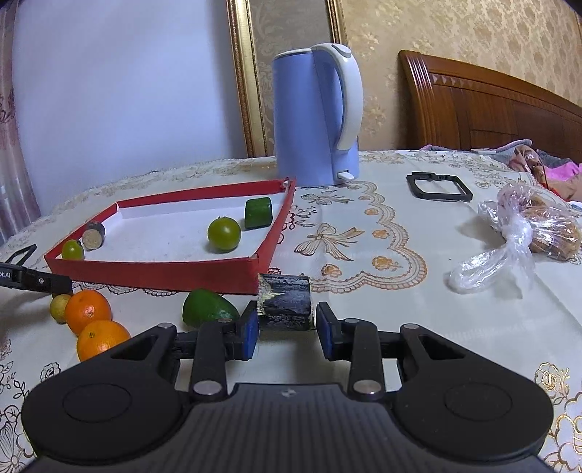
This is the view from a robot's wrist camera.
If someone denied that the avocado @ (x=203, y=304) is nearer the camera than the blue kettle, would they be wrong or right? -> wrong
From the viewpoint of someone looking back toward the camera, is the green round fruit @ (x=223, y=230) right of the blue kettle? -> yes
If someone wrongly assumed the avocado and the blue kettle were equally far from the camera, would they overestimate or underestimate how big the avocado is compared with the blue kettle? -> overestimate
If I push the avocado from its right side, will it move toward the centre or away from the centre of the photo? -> away from the centre
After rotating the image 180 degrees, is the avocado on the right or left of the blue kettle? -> right
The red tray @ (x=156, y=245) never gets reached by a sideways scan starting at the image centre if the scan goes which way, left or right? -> right
